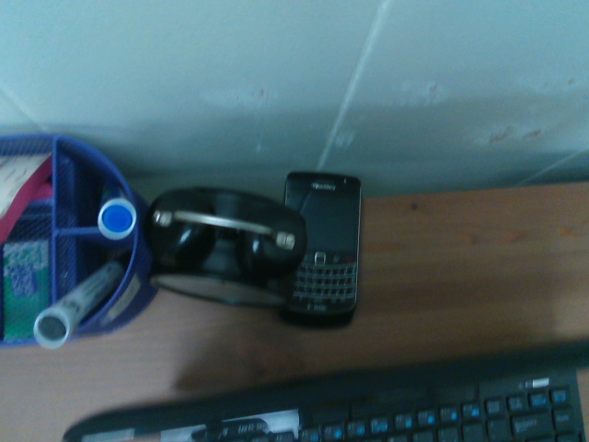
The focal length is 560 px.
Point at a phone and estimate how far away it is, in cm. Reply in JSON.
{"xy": [323, 245], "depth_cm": 41.8}
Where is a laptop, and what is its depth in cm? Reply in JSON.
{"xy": [406, 414], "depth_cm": 38.4}
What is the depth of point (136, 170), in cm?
42.8
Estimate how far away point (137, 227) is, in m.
0.32
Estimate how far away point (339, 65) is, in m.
0.29
